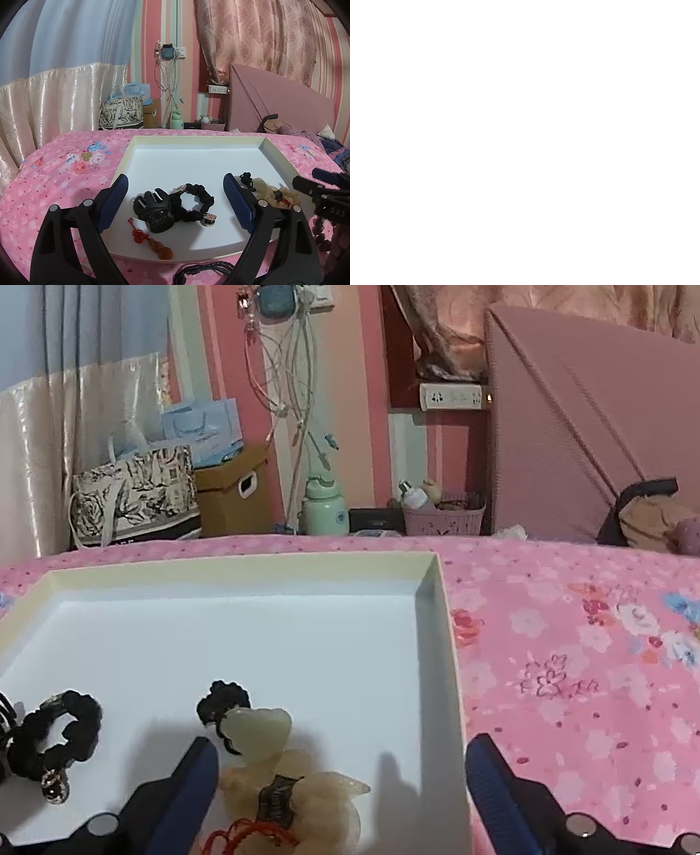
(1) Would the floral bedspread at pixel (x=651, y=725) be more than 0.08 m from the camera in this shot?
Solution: Yes.
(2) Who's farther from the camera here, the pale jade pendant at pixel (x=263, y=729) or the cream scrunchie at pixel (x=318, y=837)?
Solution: The pale jade pendant.
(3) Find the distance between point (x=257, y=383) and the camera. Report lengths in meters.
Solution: 0.96 m.
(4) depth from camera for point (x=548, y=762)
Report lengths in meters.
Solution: 0.16 m.
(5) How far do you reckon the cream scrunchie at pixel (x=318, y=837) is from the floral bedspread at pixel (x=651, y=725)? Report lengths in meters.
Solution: 0.17 m.
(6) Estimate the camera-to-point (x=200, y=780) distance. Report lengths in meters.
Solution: 0.09 m.
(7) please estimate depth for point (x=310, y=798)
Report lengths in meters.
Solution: 0.14 m.
